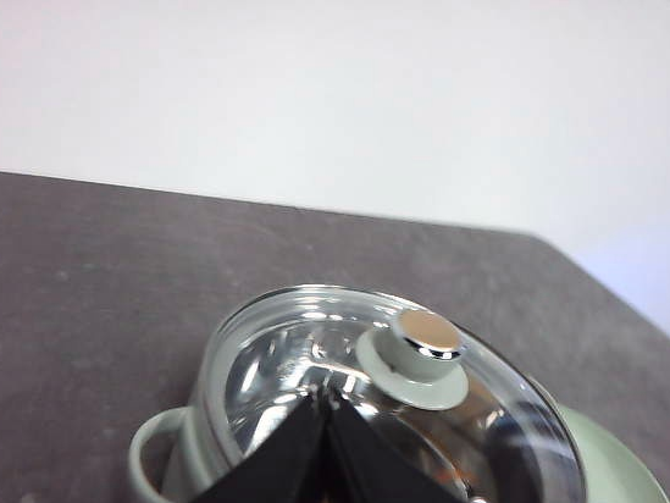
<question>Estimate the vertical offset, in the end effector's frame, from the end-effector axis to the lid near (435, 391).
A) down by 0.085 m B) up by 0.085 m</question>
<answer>A) down by 0.085 m</answer>
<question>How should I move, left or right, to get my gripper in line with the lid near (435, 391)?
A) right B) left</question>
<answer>A) right</answer>
